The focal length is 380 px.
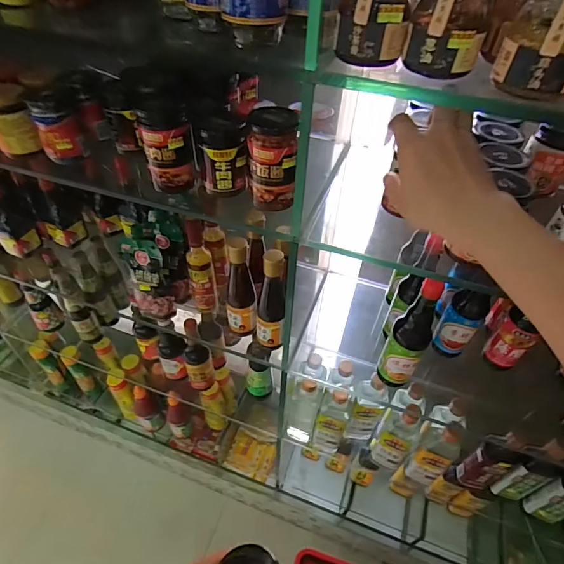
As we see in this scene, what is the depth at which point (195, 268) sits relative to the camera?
704 millimetres

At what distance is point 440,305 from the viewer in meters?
0.755

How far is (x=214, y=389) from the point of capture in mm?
1144

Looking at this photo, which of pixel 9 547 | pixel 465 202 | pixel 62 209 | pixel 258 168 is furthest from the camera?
pixel 9 547

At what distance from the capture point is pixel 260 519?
5.107ft

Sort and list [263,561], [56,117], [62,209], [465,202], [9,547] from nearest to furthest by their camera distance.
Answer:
1. [465,202]
2. [263,561]
3. [56,117]
4. [62,209]
5. [9,547]

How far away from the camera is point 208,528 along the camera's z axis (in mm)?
1532

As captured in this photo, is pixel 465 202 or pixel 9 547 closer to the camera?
pixel 465 202

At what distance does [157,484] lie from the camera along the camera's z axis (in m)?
1.581

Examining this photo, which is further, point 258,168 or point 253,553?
point 258,168

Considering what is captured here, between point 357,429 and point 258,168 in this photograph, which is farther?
point 357,429

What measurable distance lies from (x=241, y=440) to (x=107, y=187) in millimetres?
1035

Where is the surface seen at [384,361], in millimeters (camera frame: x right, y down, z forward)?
(182, 140, 675)

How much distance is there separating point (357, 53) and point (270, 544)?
1.704 m

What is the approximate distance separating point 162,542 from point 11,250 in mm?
1248

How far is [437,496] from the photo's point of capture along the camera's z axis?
1139 mm

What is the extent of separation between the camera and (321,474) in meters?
1.382

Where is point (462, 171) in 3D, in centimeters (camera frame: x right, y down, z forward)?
(14.7, -9.1, 31.2)

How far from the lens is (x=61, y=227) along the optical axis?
0.906 meters

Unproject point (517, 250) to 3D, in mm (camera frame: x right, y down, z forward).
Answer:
(172, -23, 279)

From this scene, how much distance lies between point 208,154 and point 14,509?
172.4cm

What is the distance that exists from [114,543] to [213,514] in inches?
14.75

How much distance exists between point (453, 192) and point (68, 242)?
90.4 cm
